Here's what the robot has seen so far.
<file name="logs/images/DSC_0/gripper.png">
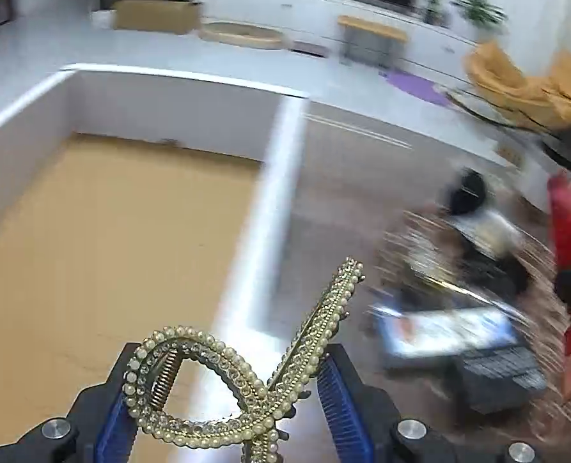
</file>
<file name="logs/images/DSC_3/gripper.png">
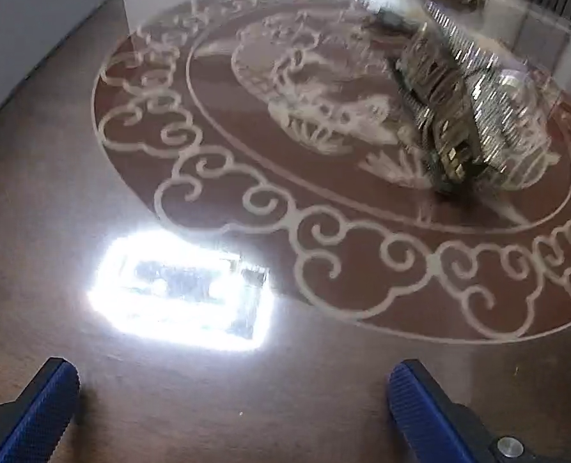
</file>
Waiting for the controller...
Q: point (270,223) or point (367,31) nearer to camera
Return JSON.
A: {"result": "point (270,223)"}
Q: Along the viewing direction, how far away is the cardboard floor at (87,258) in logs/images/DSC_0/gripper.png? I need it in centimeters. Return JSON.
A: {"result_cm": 34.7}
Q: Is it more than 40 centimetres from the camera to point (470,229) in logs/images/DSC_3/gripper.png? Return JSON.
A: {"result": false}
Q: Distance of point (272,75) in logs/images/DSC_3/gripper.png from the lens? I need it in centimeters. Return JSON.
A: {"result_cm": 23.1}
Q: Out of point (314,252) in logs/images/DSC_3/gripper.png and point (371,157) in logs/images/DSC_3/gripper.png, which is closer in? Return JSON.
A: {"result": "point (314,252) in logs/images/DSC_3/gripper.png"}
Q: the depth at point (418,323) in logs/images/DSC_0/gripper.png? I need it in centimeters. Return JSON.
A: {"result_cm": 34.5}
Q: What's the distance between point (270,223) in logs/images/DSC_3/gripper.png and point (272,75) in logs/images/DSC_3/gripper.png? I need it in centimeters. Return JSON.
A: {"result_cm": 11.4}
